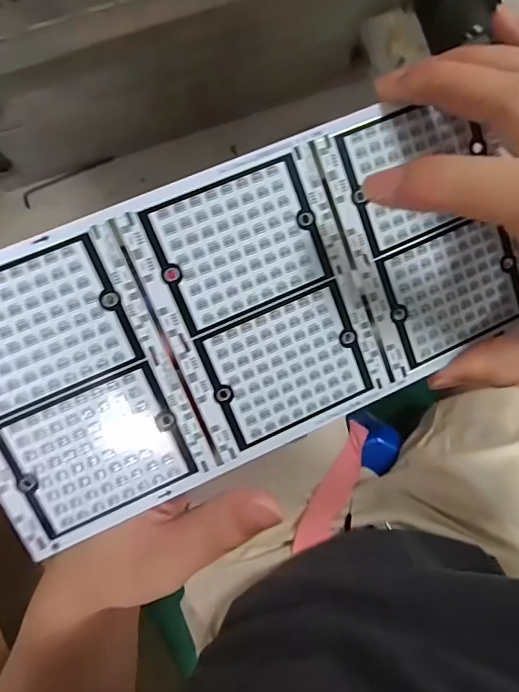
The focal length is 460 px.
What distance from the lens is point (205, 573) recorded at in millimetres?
504

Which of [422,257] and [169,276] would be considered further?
[422,257]

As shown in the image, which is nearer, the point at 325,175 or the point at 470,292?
the point at 325,175

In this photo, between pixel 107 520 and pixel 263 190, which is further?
pixel 107 520

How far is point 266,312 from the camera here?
0.18 metres

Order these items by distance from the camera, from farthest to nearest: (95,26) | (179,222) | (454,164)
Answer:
(95,26) > (179,222) > (454,164)

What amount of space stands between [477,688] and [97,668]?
0.658 ft

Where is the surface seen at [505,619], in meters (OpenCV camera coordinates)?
(0.146, 0.159, 0.296)

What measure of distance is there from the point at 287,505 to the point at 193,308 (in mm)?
385

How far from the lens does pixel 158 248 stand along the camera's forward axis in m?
0.17

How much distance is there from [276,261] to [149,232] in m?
0.05

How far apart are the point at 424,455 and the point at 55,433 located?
20.79 inches

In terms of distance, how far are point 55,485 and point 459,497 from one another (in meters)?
0.49

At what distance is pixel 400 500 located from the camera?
544mm

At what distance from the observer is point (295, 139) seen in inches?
6.64

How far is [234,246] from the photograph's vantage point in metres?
0.17

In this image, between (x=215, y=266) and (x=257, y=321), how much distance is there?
0.092 feet

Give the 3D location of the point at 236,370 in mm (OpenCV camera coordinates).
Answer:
(-9, 8, 188)

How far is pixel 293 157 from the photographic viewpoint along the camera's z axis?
17.0 cm

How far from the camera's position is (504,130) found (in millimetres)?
153

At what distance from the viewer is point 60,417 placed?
178mm

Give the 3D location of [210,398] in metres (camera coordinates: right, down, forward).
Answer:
(-0.020, 0.019, 0.188)

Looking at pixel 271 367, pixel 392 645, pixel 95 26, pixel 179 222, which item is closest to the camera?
pixel 179 222
